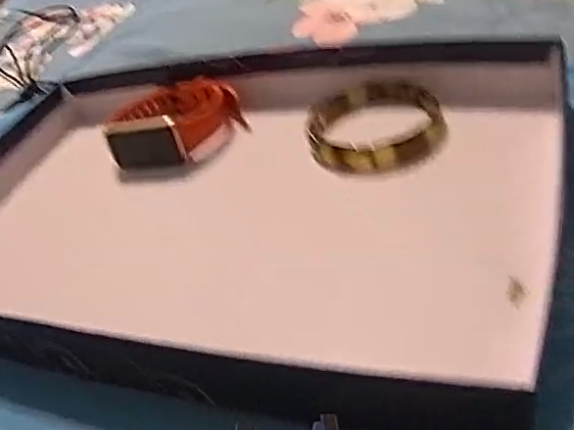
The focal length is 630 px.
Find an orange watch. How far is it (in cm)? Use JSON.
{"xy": [164, 126], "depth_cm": 28.8}
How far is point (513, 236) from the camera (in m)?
0.210
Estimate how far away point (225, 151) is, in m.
0.301
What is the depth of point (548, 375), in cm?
16.8
